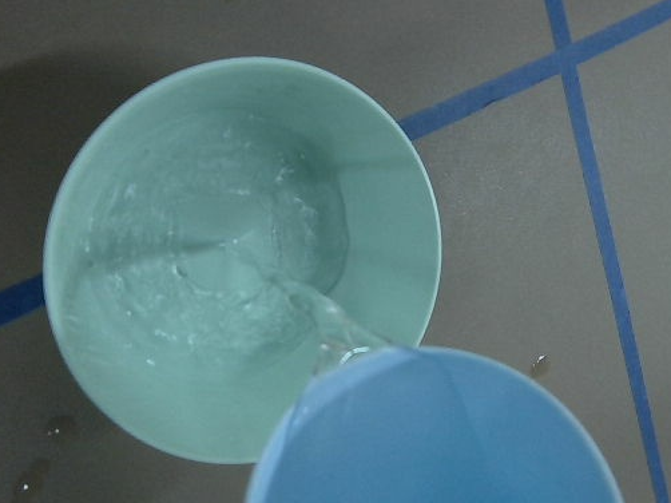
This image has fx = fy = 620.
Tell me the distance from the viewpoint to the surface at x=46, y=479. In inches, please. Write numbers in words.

Eight inches.

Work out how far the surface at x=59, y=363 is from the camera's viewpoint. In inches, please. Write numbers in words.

Eight inches.

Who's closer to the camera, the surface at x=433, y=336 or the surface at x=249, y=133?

The surface at x=249, y=133.

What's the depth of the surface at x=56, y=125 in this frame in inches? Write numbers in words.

Eight inches.

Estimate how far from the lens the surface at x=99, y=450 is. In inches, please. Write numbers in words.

Eight inches.

